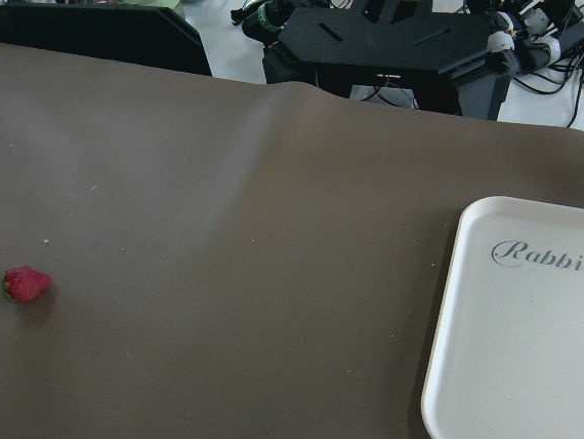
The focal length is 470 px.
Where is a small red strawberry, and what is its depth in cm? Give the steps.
Position in the image: (24, 284)
Opposite edges: (26, 267), (26, 303)
Span in the image = 303 - 267 = 36 px
Real span ~ 3.0 cm
Distance = focal length * real span / span in the image = 470 * 3.0 / 36 = 39.2 cm
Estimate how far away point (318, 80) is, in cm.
55.3
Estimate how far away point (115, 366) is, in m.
0.36
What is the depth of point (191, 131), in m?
0.52
